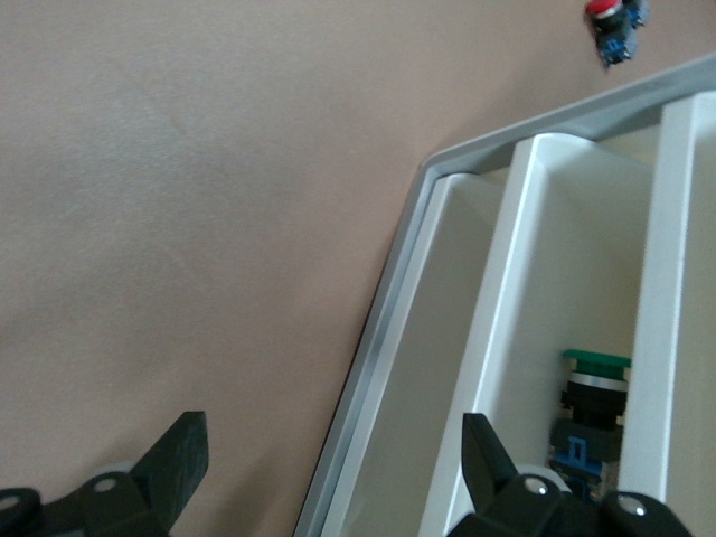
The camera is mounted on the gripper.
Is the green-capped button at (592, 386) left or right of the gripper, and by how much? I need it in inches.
Around 5.1in right.

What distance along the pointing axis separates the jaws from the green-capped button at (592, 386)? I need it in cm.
6.1cm ahead.

